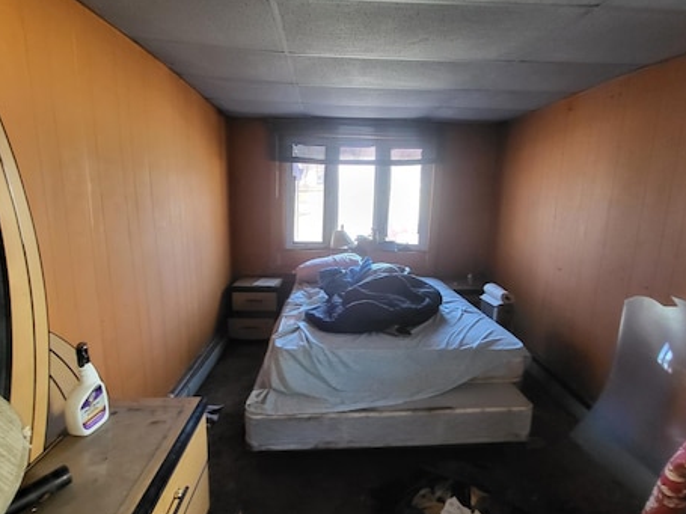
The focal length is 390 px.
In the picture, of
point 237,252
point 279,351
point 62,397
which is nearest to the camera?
point 62,397

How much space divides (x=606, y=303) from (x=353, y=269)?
1.74m

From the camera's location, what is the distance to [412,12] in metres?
1.49

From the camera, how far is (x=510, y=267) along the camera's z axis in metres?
3.61

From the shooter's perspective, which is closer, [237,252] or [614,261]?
[614,261]

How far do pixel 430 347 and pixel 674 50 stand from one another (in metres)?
1.84

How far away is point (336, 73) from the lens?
91.3 inches

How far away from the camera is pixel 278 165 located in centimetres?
386

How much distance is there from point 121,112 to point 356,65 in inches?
47.5

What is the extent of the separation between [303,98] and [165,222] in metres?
1.39

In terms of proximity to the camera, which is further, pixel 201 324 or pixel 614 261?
pixel 201 324

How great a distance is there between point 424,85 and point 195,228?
74.8 inches

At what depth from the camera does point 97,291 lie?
5.46 ft

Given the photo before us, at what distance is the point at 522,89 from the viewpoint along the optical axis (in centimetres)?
256

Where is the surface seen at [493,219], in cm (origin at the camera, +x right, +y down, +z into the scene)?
(156, -39, 395)

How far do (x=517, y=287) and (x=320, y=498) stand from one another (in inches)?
98.2

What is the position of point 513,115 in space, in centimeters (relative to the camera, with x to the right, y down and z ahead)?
(152, -126, 343)

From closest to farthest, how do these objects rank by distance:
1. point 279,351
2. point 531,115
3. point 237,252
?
point 279,351
point 531,115
point 237,252

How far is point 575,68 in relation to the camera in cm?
210

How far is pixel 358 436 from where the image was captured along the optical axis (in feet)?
6.55

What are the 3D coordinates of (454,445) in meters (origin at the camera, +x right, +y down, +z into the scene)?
(0.63, 1.05, 2.14)

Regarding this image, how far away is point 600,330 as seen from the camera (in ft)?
7.78
